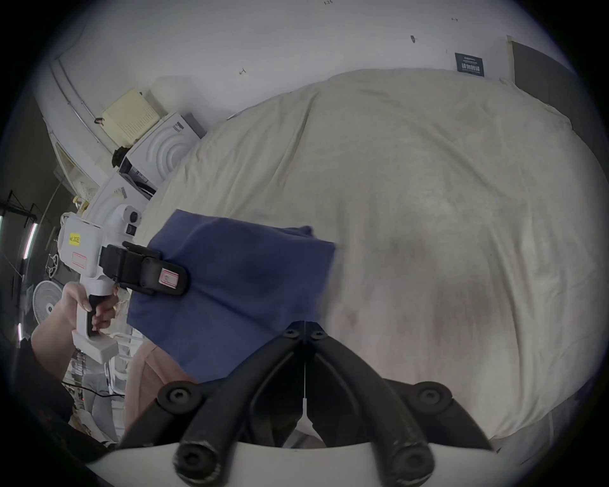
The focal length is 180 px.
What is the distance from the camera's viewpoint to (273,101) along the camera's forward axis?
706mm

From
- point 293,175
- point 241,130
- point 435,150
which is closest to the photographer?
point 435,150

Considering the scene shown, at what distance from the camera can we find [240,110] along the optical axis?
1003mm

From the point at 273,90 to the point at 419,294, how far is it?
1249mm

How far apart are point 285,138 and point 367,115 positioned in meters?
0.186

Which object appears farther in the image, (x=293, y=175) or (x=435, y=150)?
(x=293, y=175)

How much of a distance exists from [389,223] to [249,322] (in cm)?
16.8

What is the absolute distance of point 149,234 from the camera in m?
0.481

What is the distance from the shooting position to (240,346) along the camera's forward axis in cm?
13.2

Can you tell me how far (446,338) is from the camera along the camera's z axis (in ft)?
0.346

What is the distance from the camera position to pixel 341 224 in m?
0.199

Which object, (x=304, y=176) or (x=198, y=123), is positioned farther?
(x=198, y=123)

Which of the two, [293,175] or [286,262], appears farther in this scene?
[293,175]

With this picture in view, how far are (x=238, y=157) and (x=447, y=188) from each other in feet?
1.464

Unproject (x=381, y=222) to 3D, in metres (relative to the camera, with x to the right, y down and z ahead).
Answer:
(0.082, -0.023, 0.180)

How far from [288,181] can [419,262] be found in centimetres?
21.6

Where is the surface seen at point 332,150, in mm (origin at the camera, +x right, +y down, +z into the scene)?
(47, -154, 271)

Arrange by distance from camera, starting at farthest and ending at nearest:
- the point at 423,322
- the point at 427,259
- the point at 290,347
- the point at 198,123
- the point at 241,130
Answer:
the point at 198,123 > the point at 241,130 > the point at 427,259 > the point at 423,322 > the point at 290,347

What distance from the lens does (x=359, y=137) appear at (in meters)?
0.262

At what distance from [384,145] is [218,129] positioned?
1018 mm

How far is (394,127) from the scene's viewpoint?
24.3 cm

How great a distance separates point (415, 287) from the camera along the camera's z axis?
0.137 m

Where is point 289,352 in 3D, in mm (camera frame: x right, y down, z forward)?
(-7, 50, 73)
